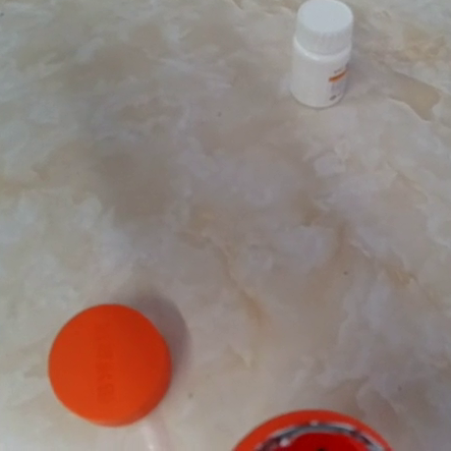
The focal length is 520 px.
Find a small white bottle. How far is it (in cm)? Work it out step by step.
Position in the image: (324, 23)
Edge pixels: (293, 50), (350, 54)
Apparent size = sqrt((350 - 293)^2 + (54 - 50)^2) = 57 px
Physical size ≈ 3.1 cm
Depth = focal length * physical size / apparent size = 520 * 3.1 / 57 = 28.3 cm
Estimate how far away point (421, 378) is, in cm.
22.5
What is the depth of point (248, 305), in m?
0.241
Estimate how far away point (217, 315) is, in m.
0.238
